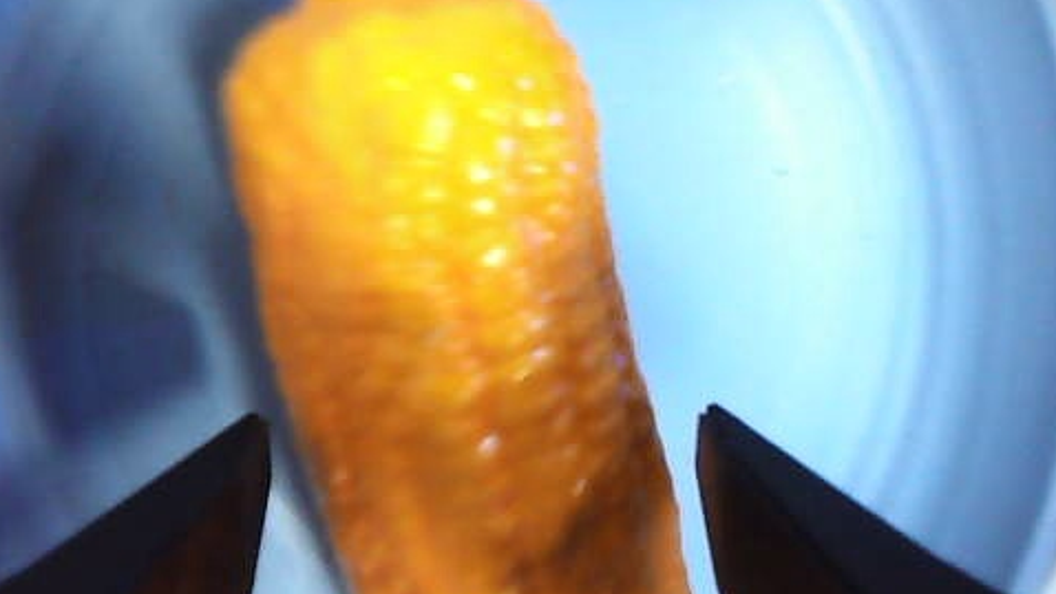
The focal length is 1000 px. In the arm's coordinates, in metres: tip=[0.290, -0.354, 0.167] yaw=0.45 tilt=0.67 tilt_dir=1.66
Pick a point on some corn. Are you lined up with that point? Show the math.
Corn: at (451, 374)
Spot straight below the gripper: (485, 439)
Offset right in the picture ≈ -0.004 m
Offset up in the picture ≈ 0.008 m
Picture right, in the arm's axes = (cos(yaw), sin(yaw)) = (cos(0.45), sin(0.45)) = (0.900, 0.435)
Picture up, in the arm's axes = (-sin(yaw), cos(yaw)) = (-0.435, 0.900)
Move = offset right · picture right + offset up · picture up = -0.004 · (0.900, 0.435) + 0.008 · (-0.435, 0.900) = (-0.007, 0.005) m
New position = tip + move = (0.290, -0.354) + (-0.007, 0.005) = (0.283, -0.349) m
Length of the move = √((-0.007)² + 0.005²) = 0.009 m
Lined up (within 0.02 m)? 0.009 < 0.02, so yes
